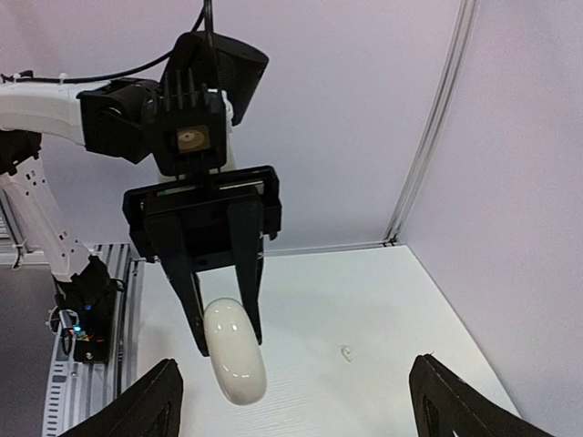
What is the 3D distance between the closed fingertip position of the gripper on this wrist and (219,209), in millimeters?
115

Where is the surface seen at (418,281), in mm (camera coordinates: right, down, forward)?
(320, 164, 738)

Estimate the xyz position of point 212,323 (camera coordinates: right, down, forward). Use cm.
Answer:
(-3.6, 4.7, 13.1)

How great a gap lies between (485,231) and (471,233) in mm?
42

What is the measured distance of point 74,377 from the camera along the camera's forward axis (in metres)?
0.393

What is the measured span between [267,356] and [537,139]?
25.45 inches

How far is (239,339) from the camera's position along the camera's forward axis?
12.5 cm

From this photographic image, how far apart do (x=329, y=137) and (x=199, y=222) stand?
21.28 inches

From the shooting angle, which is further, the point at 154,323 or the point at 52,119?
the point at 154,323

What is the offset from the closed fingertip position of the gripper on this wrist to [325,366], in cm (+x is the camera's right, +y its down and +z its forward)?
(5.8, 21.8, 42.7)

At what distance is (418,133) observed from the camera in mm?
732

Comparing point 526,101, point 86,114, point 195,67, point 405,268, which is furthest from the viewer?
point 405,268

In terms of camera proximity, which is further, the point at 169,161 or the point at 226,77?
the point at 226,77

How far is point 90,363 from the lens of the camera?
42.4cm

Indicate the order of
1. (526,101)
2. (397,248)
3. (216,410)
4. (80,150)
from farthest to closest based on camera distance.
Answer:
(397,248)
(80,150)
(526,101)
(216,410)

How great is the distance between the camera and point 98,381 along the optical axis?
40.5 centimetres

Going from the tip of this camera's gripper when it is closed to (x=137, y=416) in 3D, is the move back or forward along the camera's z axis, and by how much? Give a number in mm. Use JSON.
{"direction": "back", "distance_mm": 31}

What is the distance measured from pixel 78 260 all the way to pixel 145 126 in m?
0.409

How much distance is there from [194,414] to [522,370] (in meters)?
0.626

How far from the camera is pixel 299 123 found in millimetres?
629

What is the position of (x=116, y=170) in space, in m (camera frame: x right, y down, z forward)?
(-0.374, -0.099, 0.581)

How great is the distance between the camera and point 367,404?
46.4 cm

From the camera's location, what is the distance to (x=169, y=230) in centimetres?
16.3

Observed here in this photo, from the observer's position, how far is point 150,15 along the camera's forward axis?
1.356 ft

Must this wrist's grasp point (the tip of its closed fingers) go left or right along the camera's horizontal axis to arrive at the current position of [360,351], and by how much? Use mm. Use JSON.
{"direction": "right", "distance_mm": 129}

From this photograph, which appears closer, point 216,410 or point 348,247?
point 216,410

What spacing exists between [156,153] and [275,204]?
9.5 centimetres
